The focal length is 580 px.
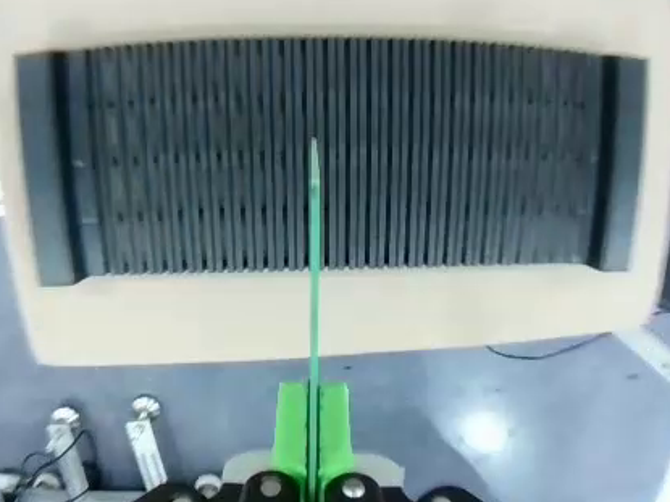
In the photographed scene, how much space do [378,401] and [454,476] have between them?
0.394 meters

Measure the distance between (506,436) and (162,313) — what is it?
1.468 metres

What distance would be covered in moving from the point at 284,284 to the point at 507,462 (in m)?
1.506

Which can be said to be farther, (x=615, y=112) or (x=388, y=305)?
(x=388, y=305)

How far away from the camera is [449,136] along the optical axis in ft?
1.418

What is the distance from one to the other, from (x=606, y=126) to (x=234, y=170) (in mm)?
298

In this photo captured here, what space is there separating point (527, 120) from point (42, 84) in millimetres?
366

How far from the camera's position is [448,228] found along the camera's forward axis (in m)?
0.452

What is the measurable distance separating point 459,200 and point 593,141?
12.7 cm

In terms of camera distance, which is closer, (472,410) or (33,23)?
(33,23)

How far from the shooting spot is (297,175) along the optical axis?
428mm

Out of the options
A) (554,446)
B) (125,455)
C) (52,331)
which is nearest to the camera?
(52,331)

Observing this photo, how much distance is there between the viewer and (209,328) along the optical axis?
478mm

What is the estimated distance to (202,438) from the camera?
1567 millimetres

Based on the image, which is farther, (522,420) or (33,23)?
(522,420)

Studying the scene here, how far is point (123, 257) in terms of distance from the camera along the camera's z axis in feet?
1.419

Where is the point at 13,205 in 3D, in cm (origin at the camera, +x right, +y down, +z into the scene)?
(-26.7, -3.9, 42.9)

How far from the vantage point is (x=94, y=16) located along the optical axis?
395mm

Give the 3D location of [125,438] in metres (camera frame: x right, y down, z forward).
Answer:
(-0.606, 0.545, 1.543)

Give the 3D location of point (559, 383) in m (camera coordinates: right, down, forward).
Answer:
(0.681, 0.395, 1.627)

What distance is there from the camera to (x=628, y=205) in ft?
1.422

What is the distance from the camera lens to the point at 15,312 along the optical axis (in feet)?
4.607

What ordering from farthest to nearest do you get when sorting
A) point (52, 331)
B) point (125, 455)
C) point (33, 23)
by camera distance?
point (125, 455) → point (52, 331) → point (33, 23)
